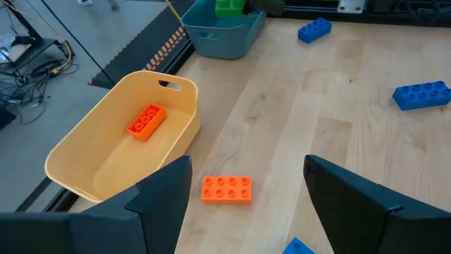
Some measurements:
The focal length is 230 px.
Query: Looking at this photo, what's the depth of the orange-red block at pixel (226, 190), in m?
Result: 0.292 meters.
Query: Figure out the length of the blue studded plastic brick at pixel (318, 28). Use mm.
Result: 71 millimeters.
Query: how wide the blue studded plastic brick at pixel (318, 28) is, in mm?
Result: 35 millimeters.
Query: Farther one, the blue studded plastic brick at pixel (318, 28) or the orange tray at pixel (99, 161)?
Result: The blue studded plastic brick.
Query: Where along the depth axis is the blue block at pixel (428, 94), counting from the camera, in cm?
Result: 32.7 centimeters.
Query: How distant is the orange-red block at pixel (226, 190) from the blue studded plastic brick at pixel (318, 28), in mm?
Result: 384 millimeters.
